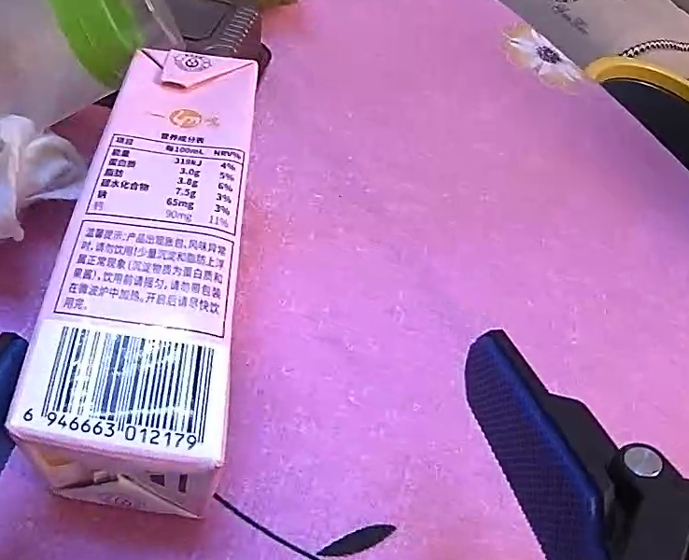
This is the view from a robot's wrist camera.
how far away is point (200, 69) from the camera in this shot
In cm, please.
15cm.

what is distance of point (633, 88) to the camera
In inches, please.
I'd estimate 18in.

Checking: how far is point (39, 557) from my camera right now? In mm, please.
Maybe 112mm.

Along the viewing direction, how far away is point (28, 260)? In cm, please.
I'd estimate 16cm.

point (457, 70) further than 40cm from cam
no

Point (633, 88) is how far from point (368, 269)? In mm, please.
402mm or so.

